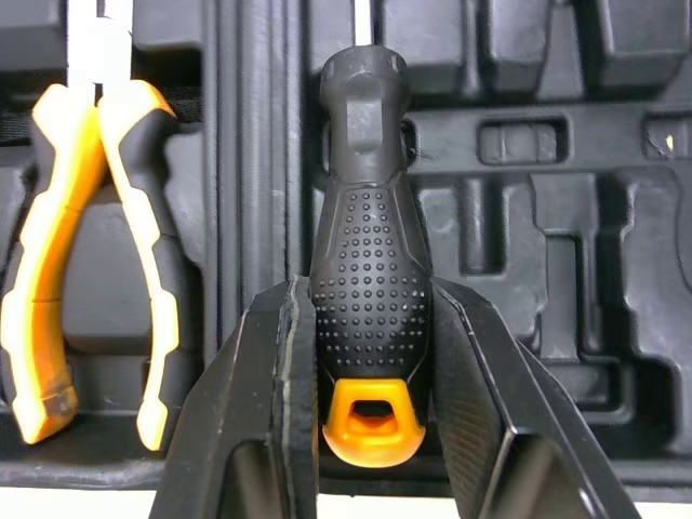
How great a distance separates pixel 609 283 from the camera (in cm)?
10.7

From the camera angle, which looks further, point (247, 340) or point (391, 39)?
point (391, 39)

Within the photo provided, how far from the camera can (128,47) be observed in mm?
114

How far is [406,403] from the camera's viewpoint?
0.08 metres

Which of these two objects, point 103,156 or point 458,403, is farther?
point 103,156

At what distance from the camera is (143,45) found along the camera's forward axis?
0.11m

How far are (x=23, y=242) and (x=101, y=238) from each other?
19 mm

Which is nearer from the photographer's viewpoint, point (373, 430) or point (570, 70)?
point (373, 430)

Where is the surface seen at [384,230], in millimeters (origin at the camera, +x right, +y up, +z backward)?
(8, 5, -85)

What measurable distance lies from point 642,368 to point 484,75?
0.279 ft

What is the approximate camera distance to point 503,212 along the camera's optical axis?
0.11 metres

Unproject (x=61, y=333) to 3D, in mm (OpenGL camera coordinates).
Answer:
(-82, -22, -122)

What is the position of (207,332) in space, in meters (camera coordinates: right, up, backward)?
(-0.036, -0.019, -0.111)

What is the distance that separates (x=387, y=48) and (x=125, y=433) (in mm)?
126

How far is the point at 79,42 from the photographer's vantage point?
115mm

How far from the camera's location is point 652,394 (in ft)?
0.35

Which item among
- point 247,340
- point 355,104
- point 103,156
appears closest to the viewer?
point 247,340

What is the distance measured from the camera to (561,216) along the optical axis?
11.1 centimetres

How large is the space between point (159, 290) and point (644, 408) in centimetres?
12.9

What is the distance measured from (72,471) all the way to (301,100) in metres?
0.11

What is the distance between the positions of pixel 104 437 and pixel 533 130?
14.6 centimetres

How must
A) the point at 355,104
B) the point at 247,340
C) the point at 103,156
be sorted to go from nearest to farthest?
the point at 247,340
the point at 355,104
the point at 103,156

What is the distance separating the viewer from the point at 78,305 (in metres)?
0.12
